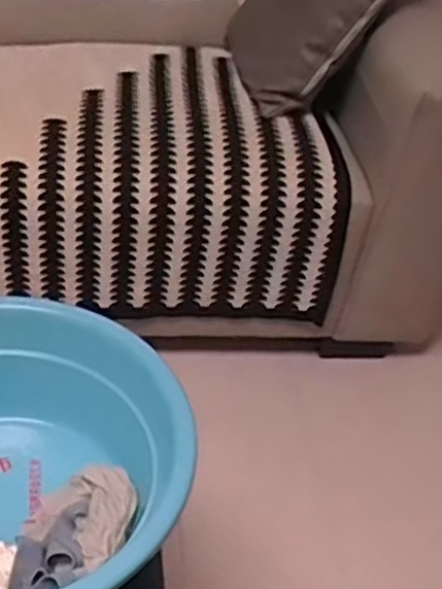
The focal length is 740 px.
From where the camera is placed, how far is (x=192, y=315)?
1376mm

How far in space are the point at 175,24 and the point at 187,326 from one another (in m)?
0.65

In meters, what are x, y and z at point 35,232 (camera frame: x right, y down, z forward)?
(-0.308, -0.102, 1.234)

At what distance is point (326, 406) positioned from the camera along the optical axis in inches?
56.35

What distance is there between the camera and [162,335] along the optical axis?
139.4cm

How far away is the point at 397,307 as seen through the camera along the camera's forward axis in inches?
59.14

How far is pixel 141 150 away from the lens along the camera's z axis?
1.25 metres

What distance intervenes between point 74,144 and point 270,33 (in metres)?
0.42

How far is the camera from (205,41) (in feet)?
5.28

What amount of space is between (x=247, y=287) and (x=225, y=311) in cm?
6.3

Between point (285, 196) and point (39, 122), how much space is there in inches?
16.80

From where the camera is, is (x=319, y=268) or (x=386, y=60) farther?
(x=319, y=268)

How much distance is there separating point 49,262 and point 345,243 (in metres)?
0.51

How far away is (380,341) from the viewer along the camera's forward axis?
1557 millimetres

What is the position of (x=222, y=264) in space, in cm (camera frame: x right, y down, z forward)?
(0.1, -5.0, 130.6)

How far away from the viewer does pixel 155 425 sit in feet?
2.19

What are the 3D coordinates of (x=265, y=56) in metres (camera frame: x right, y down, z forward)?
(0.074, -0.408, 1.378)

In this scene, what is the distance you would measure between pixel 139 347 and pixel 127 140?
67.1 cm

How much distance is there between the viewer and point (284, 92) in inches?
51.70
